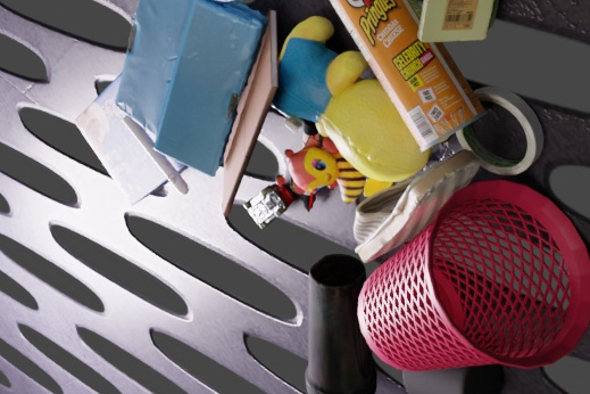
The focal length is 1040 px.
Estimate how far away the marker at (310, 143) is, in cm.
128.9
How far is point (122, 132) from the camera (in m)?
1.433
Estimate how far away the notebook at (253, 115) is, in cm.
122.8
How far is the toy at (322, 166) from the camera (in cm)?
123.8
